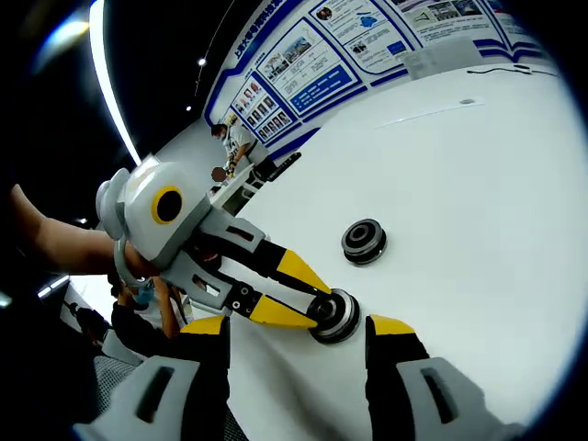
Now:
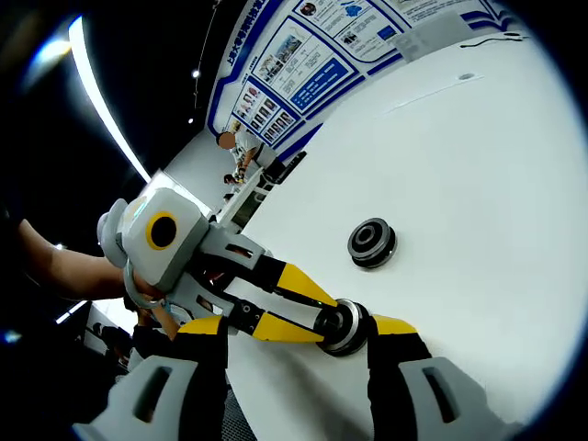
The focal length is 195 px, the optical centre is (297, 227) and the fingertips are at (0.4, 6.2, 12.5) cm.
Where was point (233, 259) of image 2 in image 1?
[234, 241]
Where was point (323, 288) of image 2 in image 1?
[320, 277]
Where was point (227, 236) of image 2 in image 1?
[228, 218]
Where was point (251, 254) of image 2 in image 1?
[252, 238]
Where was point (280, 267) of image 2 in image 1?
[280, 253]
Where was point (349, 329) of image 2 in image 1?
[341, 317]
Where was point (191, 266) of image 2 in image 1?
[188, 245]
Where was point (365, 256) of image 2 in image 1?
[357, 252]
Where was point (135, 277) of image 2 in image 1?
[127, 252]
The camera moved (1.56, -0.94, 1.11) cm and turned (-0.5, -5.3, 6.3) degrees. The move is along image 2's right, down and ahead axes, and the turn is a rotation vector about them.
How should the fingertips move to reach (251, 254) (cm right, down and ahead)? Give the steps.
Same point in image 1: (252, 238)
Lens distortion: small
Without the rotation = (252, 238) rotated by (0.5, 5.3, -6.3) degrees = (272, 240)
Disparity in x = 272 − 251 = 21 px
Pixels from centre = 272 − 297 = -25 px
Depth = (focal length × move right − pixels from centre × move ahead) ÷ disparity = (195 × 1.56 − (-25) × 1.11) ÷ 21 = (304.2 − (-27.75)) ÷ 21 = 331.95 ÷ 21 = 15.8 cm
Right of the camera ≈ -3.9 cm
Down from the camera ≈ 2.3 cm
Offset = (right, down, depth) − fingertips = (-3.9, 2.3, 15.8) − (0.4, 6.2, 12.5) = (-4.3, -3.9, 3.3) cm
Between the fingers? no
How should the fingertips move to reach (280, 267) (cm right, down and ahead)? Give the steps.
Same point in image 1: (280, 253)
Lens distortion: small
Without the rotation = (280, 253) rotated by (0.5, 5.3, -6.3) degrees = (301, 252)
Disparity in x = 301 − 280 = 21 px
Pixels from centre = 301 − 297 = 4 px
Depth = (focal length × move right − pixels from centre × move ahead) ÷ disparity = (195 × 1.56 − 4 × 1.11) ÷ 21 = (304.2 − 4.44) ÷ 21 = 299.76 ÷ 21 = 14.3 cm
Right of the camera = (x − centre x) × depth ÷ focal length = (280 − 297) × 14.3 ÷ 195 = -1.2 cm
Down from the camera = (y − centre y) × depth ÷ focal length = (267 − 227) × 14.3 ÷ 195 = 2.9 cm
Offset = (right, down, depth) − fingertips = (-1.2, 2.9, 14.3) − (0.4, 6.2, 12.5) = (-1.6, -3.3, 1.8) cm
Between the fingers? no
